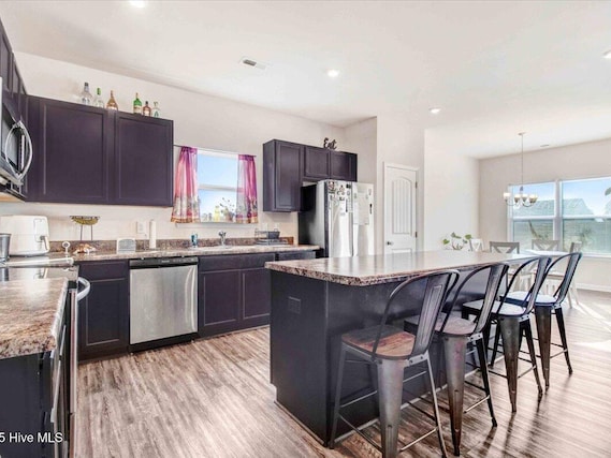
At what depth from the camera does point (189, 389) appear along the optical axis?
2420mm

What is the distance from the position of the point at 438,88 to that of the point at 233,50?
95.8 inches

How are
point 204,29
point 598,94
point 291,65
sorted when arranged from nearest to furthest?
point 204,29
point 291,65
point 598,94

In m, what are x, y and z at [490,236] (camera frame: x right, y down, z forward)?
(4.31, 0.17, 7.60)

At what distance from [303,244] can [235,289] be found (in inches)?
55.8

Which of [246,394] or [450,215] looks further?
[450,215]

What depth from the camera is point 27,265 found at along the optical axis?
2292 millimetres

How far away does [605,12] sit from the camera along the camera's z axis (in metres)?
2.51

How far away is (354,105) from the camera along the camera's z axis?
4.47 m

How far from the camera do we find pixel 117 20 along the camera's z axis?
266cm

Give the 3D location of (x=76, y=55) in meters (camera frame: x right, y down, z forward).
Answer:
(-2.21, -1.69, 3.19)

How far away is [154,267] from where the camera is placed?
124 inches

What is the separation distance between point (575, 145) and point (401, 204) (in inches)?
163

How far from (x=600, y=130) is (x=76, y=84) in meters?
7.58

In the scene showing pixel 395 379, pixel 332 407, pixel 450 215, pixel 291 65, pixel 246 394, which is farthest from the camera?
pixel 450 215

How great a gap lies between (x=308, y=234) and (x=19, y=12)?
11.6 ft

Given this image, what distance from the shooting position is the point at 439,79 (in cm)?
371

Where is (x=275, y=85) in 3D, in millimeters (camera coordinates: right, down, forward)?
(-352, -1689, 3847)

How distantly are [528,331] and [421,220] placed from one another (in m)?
3.14

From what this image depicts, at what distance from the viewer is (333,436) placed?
177 centimetres

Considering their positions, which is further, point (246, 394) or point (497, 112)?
point (497, 112)

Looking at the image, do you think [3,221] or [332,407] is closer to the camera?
[332,407]

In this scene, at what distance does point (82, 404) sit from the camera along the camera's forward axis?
2.20 metres
